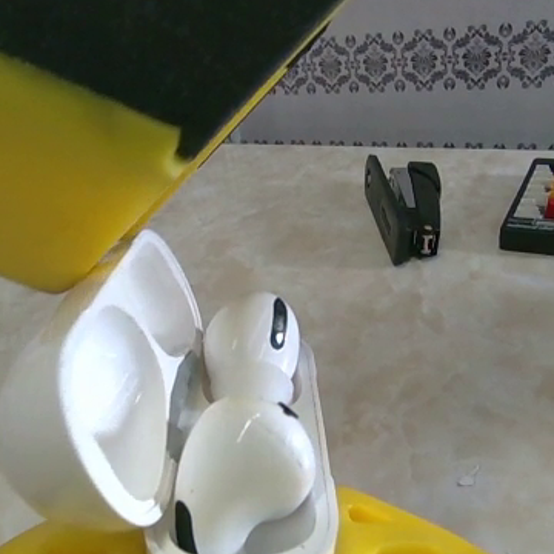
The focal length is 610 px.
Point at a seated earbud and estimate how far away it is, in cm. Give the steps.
Position in the image: (248, 457)
Opposite edges: (177, 471), (311, 488)
Span in the image = √((311 - 177)² + (488 - 471)²) = 135 px
Real span ≈ 1.5 cm
Depth = focal length · real span / span in the image = 610 · 1.5 / 135 = 6.8 cm
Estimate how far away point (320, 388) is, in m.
0.380
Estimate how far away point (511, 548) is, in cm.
26.8
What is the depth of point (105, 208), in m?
0.067
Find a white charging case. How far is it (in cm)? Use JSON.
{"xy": [103, 400], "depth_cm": 6.8}
